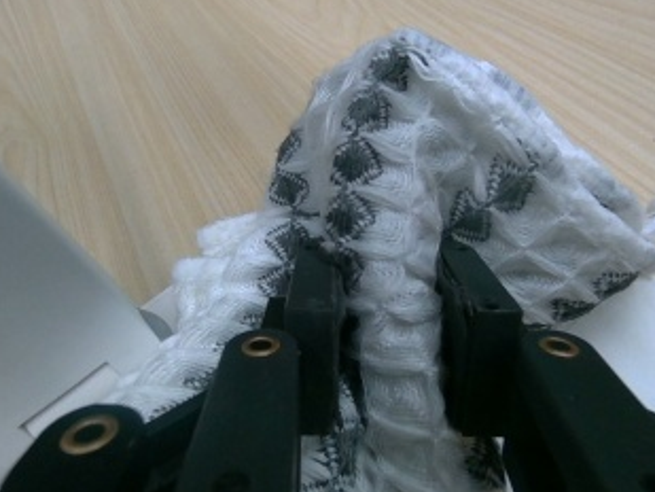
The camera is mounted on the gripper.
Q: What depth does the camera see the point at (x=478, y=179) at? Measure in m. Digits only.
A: 0.080
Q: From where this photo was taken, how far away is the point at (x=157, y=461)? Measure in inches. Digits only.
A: 2.4
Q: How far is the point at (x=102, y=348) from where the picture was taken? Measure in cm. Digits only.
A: 8.0
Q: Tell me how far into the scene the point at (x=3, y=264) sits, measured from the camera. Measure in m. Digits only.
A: 0.073
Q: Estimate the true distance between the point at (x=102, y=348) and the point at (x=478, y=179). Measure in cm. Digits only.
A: 7.2
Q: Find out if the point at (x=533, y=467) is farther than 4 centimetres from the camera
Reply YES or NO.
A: YES
